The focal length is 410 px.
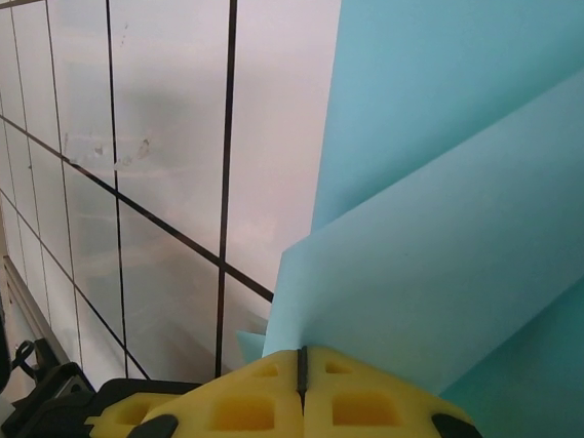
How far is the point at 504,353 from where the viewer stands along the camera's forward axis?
0.08m

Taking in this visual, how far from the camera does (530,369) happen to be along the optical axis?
7.3cm

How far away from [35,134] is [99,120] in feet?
0.50

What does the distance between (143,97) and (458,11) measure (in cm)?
13.9

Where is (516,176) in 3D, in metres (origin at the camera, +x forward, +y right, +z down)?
(0.066, 0.037, -0.007)

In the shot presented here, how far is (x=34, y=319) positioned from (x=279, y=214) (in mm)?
481

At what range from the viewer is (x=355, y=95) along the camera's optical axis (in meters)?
0.10

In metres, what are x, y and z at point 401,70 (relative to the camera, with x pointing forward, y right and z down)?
(0.085, 0.023, -0.031)

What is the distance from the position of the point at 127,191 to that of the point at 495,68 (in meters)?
0.18

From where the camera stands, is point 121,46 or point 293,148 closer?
point 293,148

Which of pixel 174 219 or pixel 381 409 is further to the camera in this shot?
pixel 174 219

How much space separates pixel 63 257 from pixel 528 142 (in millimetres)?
350

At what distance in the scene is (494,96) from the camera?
7.2 cm

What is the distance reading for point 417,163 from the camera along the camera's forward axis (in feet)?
0.28

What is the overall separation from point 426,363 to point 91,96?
0.22 metres

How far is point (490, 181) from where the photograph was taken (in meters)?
0.07

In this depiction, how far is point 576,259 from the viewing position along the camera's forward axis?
6.4 cm

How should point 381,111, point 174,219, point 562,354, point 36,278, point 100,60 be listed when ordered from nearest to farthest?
point 562,354, point 381,111, point 174,219, point 100,60, point 36,278

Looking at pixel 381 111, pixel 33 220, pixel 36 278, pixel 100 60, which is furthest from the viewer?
pixel 36 278

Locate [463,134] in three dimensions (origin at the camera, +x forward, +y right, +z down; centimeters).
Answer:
(7.6, 3.2, -1.6)

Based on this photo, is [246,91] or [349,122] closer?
[349,122]

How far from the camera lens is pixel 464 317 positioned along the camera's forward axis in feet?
0.25

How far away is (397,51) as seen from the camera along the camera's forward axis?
0.279 feet
